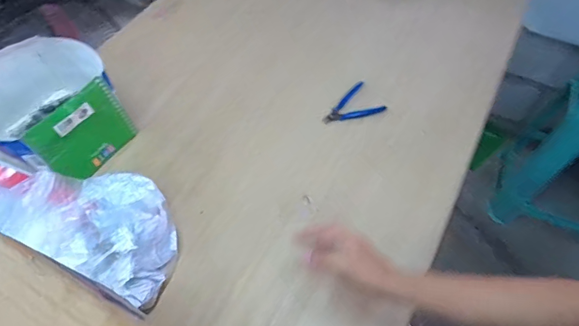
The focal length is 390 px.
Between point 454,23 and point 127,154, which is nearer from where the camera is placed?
point 127,154

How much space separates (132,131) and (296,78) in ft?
1.110

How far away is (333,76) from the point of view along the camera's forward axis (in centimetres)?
80.5

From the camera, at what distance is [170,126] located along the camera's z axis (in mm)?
780

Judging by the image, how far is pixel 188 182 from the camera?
27.60 inches

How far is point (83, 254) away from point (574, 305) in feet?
1.968

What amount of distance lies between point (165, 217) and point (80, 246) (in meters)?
0.119

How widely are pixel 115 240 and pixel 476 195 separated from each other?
5.080 ft

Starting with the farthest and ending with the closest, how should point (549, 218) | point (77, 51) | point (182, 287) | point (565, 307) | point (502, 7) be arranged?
point (549, 218) > point (502, 7) > point (77, 51) > point (182, 287) > point (565, 307)

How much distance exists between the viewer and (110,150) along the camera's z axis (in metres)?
0.739

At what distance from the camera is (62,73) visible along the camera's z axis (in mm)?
843

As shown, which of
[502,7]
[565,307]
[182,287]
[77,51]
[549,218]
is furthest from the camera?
[549,218]

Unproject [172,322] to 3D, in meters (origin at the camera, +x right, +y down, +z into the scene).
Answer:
(-0.167, 0.228, 0.562)

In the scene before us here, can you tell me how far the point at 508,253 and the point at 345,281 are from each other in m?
1.624

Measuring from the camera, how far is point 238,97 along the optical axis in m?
0.804

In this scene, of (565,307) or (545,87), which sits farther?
(545,87)

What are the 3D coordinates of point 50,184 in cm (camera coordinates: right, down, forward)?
(-36.1, 3.3, 60.9)

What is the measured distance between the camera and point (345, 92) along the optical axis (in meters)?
0.801

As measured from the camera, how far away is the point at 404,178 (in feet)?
2.302

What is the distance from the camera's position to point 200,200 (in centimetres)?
68.2

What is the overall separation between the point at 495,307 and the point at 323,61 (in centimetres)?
56.5

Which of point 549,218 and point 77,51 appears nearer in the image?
point 77,51

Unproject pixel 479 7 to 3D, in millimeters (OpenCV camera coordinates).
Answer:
(521, -426, 1034)
